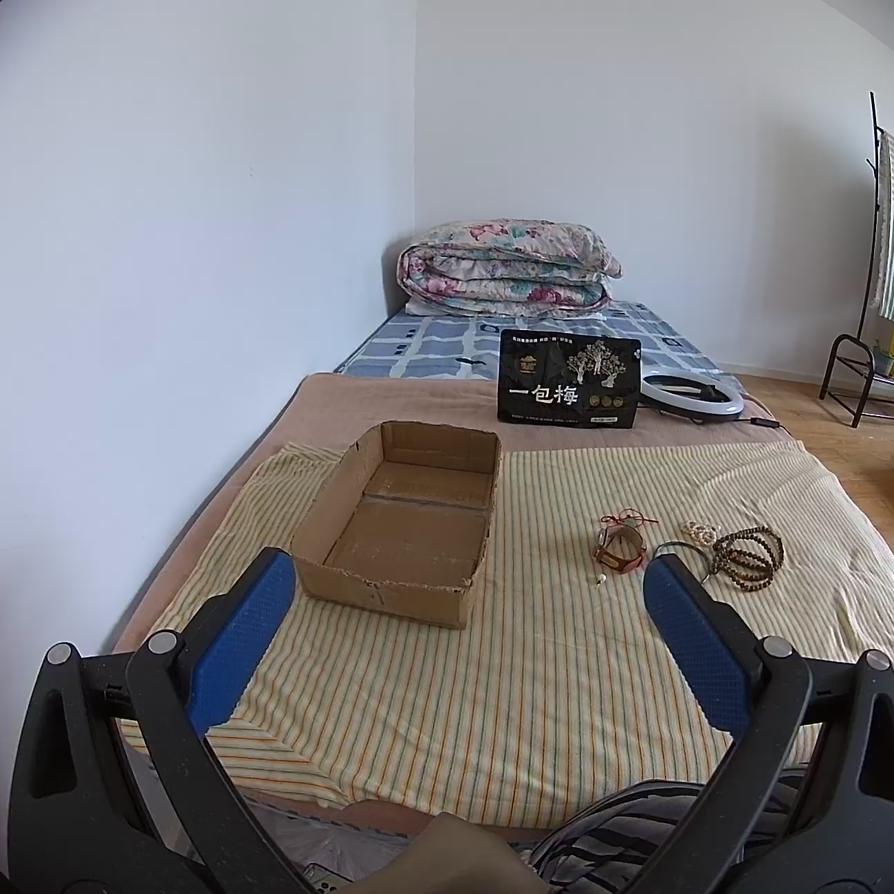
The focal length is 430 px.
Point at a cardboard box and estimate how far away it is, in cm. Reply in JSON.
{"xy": [393, 535], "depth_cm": 45.6}
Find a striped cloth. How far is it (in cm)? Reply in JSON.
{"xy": [518, 718], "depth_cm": 27.7}
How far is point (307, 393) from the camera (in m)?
0.775
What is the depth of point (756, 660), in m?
0.060
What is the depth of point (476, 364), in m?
0.957
